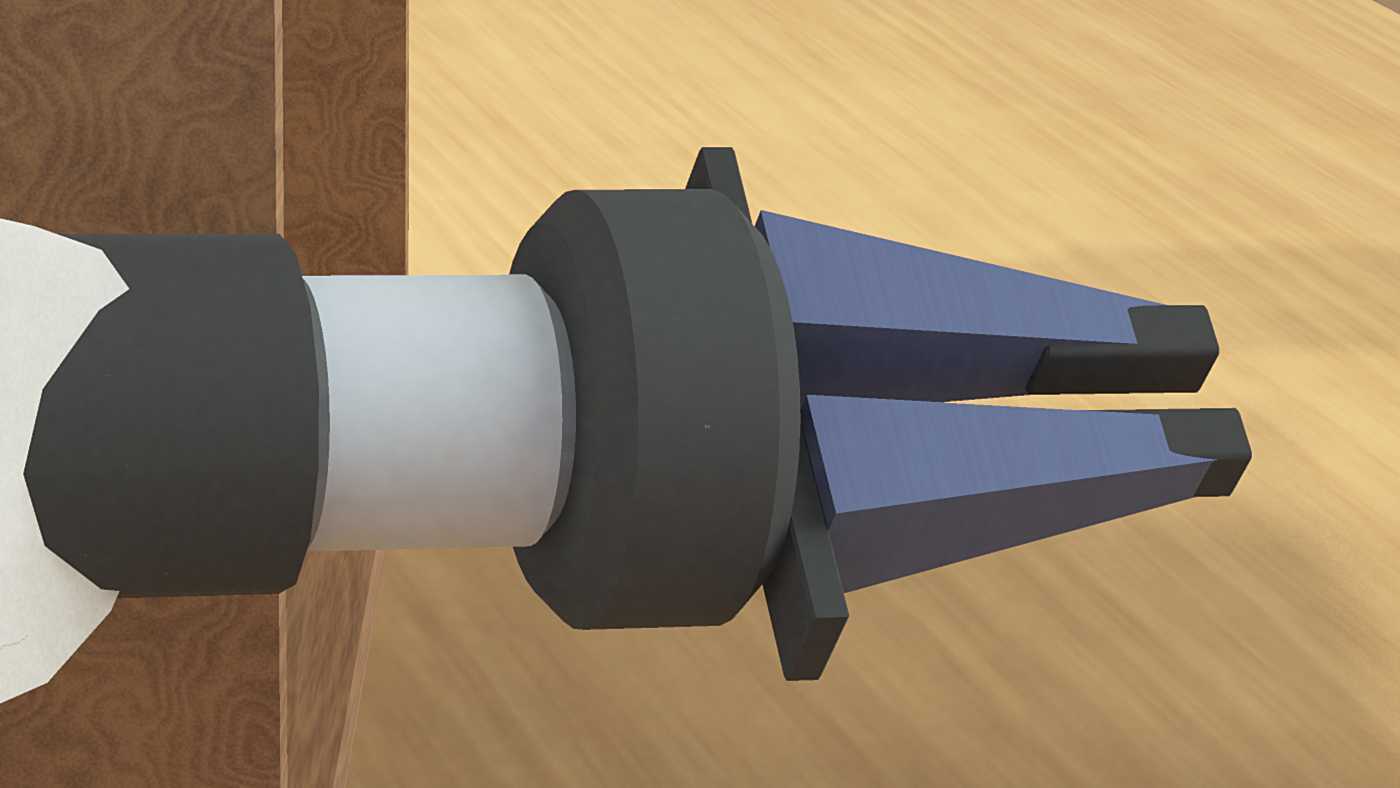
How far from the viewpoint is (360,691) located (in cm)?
102.2

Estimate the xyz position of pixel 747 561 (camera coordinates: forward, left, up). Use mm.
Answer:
(704, -7, -25)

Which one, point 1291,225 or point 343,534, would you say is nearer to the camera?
point 343,534

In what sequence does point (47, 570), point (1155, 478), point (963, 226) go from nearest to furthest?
point (47, 570), point (1155, 478), point (963, 226)

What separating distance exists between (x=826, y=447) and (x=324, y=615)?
13.20 inches

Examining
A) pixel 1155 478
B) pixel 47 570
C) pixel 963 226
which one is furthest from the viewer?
pixel 963 226

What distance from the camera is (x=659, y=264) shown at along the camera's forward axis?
2.293 ft

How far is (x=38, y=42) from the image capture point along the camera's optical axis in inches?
29.66

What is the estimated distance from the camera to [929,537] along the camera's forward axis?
28.50 inches

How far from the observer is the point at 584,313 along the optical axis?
0.70 meters

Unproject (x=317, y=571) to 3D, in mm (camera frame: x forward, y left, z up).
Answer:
(1057, 86, -40)

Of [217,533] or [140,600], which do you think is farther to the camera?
[140,600]

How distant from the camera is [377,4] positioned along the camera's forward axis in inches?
45.30

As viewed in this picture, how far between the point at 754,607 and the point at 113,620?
320 millimetres

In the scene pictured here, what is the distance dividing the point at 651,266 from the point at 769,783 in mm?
302

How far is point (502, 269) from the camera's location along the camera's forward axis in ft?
4.41

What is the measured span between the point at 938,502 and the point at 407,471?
0.270 ft

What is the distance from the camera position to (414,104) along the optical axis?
1.53 m

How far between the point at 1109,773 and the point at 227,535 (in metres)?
0.35

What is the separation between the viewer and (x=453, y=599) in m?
1.08

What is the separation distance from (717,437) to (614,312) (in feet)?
0.08

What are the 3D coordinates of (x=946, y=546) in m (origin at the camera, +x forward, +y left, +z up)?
(0.728, -0.038, -0.024)

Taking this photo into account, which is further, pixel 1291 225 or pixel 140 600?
pixel 1291 225
